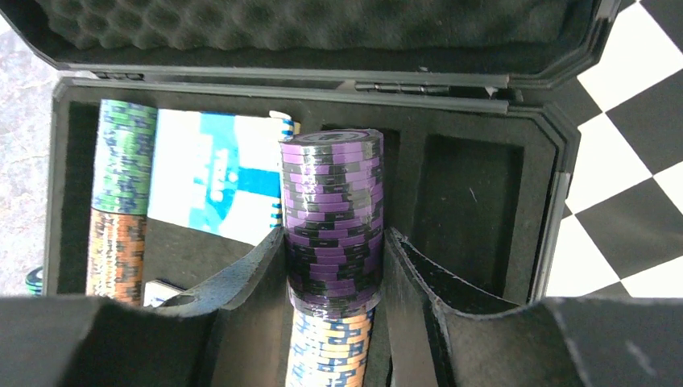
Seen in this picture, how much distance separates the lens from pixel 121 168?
20.9cm

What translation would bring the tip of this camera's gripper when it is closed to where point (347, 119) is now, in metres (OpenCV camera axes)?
(0.005, -0.051, 0.012)

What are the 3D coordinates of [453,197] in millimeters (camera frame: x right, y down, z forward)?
(55, 1, 170)

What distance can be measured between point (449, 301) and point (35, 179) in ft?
1.46

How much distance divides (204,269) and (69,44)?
0.19 meters

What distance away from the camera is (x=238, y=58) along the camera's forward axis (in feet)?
0.61

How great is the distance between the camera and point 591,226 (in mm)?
172

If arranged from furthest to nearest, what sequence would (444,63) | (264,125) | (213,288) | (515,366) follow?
1. (264,125)
2. (444,63)
3. (213,288)
4. (515,366)

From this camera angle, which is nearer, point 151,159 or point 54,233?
point 151,159

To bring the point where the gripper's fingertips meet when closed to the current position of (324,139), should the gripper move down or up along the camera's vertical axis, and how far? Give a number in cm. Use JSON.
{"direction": "up", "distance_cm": 3.6}

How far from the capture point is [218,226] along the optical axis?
18.8 centimetres

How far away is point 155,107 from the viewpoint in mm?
213

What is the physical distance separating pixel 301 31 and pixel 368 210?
0.10 meters

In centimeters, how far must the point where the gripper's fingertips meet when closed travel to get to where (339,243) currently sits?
2.7

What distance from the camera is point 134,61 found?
0.21 meters

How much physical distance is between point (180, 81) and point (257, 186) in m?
0.09

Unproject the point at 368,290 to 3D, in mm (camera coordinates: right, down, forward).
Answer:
(11, 37, 133)

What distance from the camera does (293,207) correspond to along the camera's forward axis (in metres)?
0.12

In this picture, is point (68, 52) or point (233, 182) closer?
point (233, 182)

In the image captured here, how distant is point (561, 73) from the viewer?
12.7 cm

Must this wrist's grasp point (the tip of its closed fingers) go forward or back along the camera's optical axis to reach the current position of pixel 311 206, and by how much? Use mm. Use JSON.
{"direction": "back", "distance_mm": 30}

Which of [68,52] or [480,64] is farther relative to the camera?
[68,52]

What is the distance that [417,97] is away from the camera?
15.1cm

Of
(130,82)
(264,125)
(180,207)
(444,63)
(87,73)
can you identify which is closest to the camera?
(444,63)

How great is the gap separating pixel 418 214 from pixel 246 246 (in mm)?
94

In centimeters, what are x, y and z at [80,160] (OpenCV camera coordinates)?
(-19.7, -2.6, 26.2)

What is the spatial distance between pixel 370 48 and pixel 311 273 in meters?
0.10
